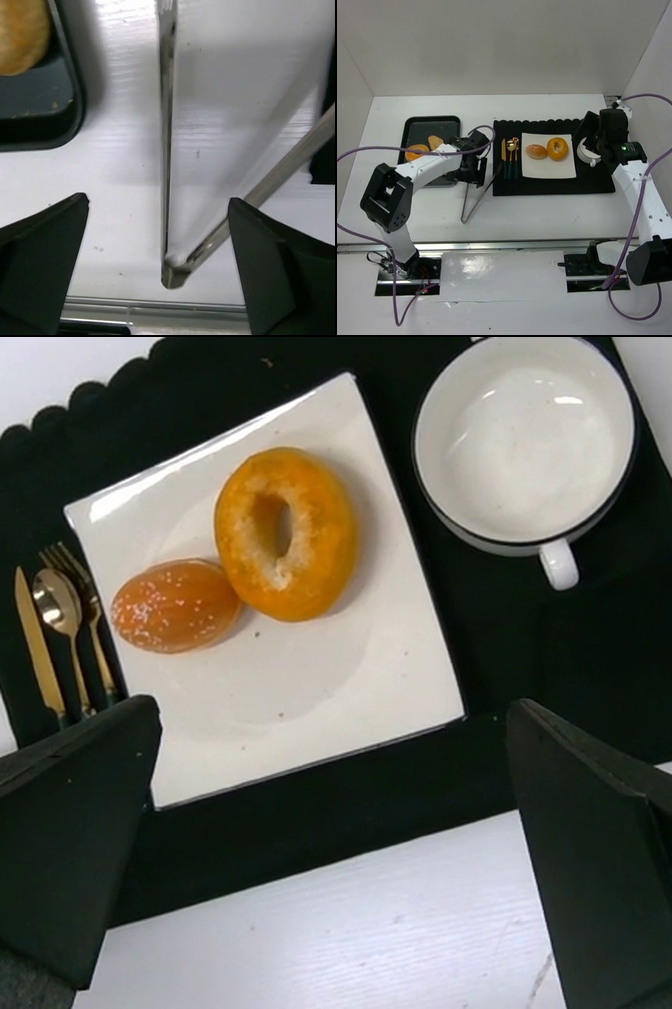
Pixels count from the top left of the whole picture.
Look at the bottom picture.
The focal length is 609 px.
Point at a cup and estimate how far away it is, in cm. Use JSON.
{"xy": [526, 444], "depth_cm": 32.8}
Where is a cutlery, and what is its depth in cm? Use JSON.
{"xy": [63, 631], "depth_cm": 42.2}
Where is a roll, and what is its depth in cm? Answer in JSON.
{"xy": [173, 606], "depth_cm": 34.9}
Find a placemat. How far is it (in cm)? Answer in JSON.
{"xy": [649, 623], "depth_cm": 31.7}
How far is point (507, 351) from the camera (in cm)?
30.3
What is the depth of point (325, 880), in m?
0.381
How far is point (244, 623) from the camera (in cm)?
38.4
